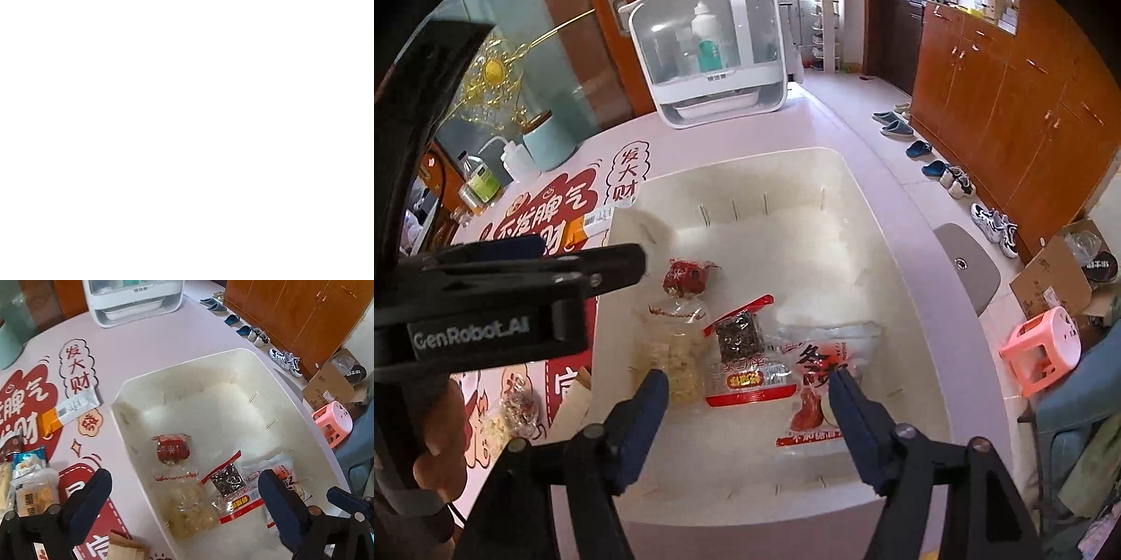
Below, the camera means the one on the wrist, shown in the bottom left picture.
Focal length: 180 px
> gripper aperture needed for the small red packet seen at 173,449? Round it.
0.05 m
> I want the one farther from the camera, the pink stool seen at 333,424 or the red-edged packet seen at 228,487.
the pink stool
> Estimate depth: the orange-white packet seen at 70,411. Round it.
0.28 m
